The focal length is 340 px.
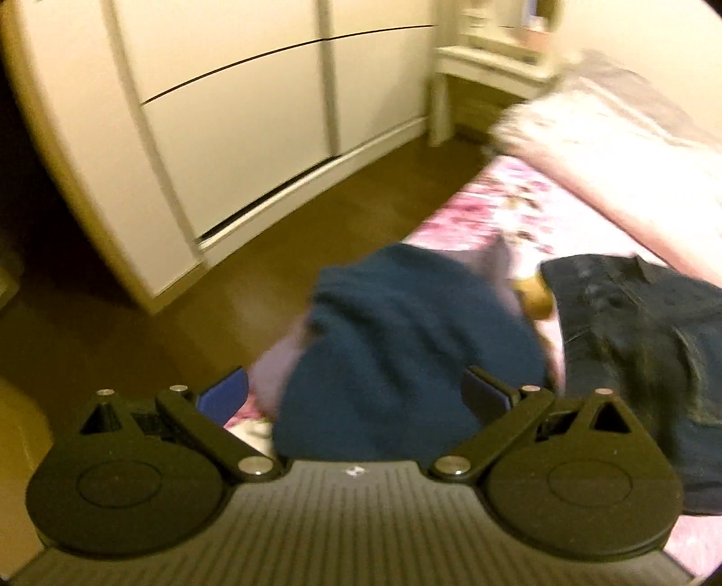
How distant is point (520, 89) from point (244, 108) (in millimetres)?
1327

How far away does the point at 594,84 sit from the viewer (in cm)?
108.0

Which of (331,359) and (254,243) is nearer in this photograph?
(331,359)

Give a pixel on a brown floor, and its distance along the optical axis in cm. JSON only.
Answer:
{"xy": [316, 212], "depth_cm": 159.1}

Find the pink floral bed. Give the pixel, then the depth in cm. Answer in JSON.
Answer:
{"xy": [487, 203], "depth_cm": 79.5}

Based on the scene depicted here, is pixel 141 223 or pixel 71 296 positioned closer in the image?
pixel 141 223

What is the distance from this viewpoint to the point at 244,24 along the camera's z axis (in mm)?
904

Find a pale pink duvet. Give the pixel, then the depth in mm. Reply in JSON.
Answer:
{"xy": [622, 149], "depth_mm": 858}

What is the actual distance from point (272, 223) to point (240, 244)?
0.614 feet

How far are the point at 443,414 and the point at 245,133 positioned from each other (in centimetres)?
128.5

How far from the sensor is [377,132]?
177.9 cm

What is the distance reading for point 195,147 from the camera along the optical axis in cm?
108.3

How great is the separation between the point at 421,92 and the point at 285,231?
125.1 centimetres

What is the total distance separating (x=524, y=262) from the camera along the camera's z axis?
0.67m

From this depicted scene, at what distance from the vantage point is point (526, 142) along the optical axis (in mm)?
904

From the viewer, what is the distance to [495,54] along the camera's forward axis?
147.9 centimetres

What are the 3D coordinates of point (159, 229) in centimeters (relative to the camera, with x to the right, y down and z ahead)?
(-72.1, -21.6, 109.8)

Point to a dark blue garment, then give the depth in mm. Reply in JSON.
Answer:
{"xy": [405, 334], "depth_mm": 383}

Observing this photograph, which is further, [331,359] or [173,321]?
[173,321]

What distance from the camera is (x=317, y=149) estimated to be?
1560mm

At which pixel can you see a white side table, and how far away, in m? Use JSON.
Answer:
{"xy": [491, 68], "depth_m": 1.386}

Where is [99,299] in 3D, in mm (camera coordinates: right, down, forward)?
(-1244, 61, 1314)
